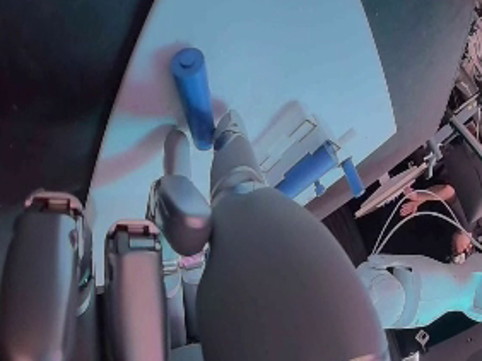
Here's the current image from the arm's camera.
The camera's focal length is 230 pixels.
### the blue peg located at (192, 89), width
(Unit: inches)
0.6 in

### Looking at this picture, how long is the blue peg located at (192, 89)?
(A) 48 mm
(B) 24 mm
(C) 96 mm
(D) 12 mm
A

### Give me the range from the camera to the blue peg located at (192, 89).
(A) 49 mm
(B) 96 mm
B

